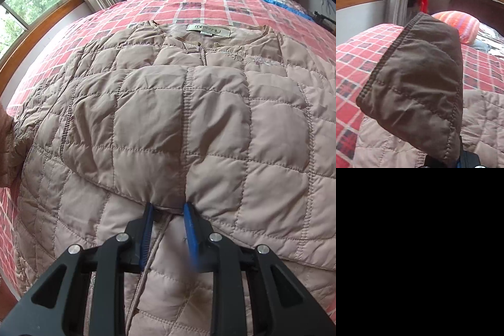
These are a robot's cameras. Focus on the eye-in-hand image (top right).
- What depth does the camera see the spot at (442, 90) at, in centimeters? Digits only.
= 8.9
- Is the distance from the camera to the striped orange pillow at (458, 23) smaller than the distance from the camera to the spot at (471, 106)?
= Nope
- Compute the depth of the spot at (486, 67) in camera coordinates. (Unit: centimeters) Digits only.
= 49.3
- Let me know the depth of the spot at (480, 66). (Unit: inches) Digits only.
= 19.4
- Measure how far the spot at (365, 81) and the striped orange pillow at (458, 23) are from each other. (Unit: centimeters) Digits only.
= 118.9
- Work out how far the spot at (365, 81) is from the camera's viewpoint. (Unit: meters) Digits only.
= 0.347
